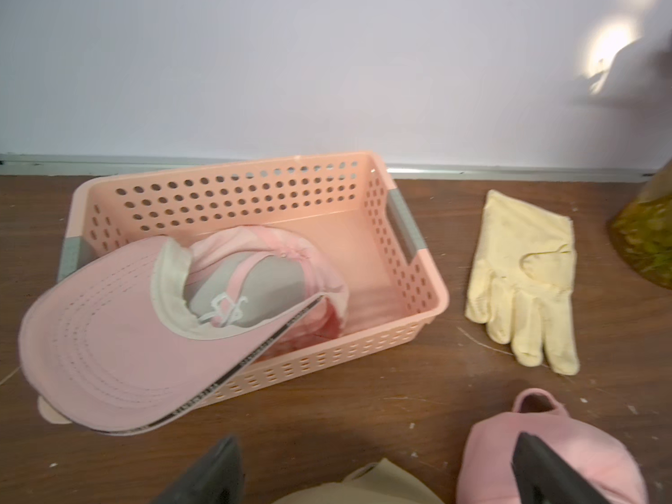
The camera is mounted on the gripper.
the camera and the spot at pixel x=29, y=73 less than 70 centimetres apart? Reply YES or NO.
YES.

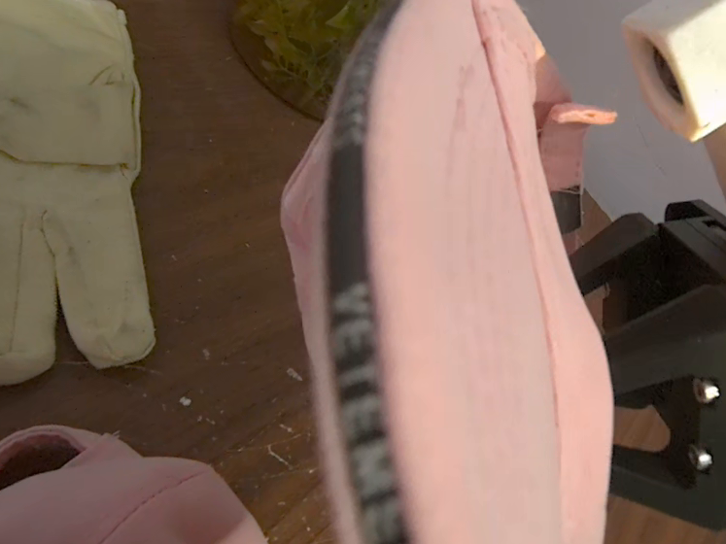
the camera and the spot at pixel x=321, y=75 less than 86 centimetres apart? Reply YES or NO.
YES.

